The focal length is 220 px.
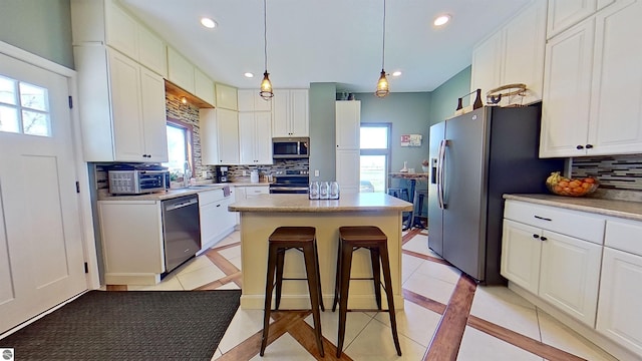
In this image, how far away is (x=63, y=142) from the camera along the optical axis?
1955 mm

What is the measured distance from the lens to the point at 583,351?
1.42m

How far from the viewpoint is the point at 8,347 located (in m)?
1.46

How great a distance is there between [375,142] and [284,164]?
201cm

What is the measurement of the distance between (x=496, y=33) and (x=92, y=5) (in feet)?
13.3

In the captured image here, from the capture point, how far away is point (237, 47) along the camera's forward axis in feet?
9.27

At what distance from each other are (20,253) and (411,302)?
313cm

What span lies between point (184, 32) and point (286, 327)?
10.5 ft

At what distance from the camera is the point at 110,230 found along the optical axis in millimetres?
2221

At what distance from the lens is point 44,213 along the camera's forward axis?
182 cm

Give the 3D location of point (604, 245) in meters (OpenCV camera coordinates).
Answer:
(1.77, 0.40, 1.38)

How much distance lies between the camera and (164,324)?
1.68 metres

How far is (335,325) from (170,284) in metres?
1.79

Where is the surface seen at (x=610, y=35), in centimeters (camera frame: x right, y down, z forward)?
(205, -103, 157)

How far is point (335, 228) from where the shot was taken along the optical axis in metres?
1.84

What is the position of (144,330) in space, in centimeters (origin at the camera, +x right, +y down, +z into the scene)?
(-129, 110, 162)

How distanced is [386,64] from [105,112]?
11.3 feet

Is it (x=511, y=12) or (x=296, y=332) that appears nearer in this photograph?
(x=296, y=332)

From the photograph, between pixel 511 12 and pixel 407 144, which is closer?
pixel 511 12

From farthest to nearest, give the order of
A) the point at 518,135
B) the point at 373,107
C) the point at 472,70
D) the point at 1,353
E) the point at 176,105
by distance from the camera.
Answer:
1. the point at 373,107
2. the point at 176,105
3. the point at 472,70
4. the point at 518,135
5. the point at 1,353

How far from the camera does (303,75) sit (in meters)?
3.72

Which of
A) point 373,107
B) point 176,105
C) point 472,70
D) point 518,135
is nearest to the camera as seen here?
point 518,135

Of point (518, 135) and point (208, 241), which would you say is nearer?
point (518, 135)
